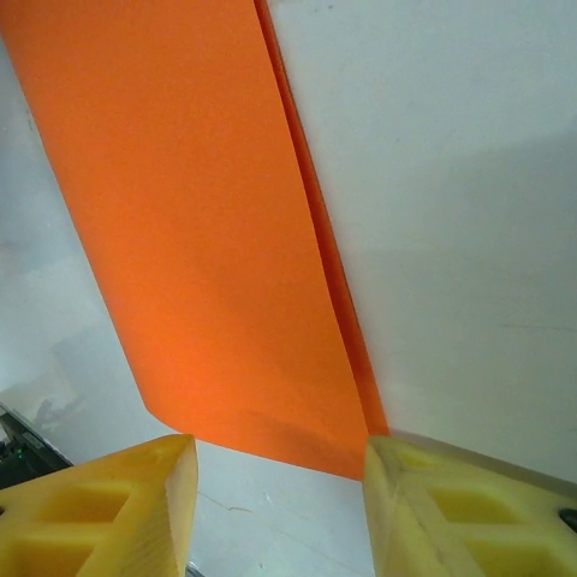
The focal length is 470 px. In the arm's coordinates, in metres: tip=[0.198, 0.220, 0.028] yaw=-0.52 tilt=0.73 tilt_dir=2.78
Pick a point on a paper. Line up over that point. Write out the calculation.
Paper: pixel (192, 228)
Where the gripper would land: (333, 408)
Error right in the picture ≈ -0.043 m
Error up in the picture ≈ 0.029 m
Picture right, in the arm's axes = (cos(yaw), sin(yaw)) = (cos(-0.52), sin(-0.52)) = (0.868, -0.497)
Picture up, in the arm's axes = (-sin(yaw), cos(yaw)) = (0.497, 0.868)
Move = error right × picture right + error up × picture up = -0.043 × (0.868, -0.497) + 0.029 × (0.497, 0.868) = (-0.023, 0.047) m
Goal = tip + move = (0.198, 0.220) + (-0.023, 0.047) = (0.175, 0.267) m
Distance to move = √((-0.023)² + 0.047²) = 0.052 m
Lined up before moving (within 0.02 m)? 0.052 ≥ 0.02, so no
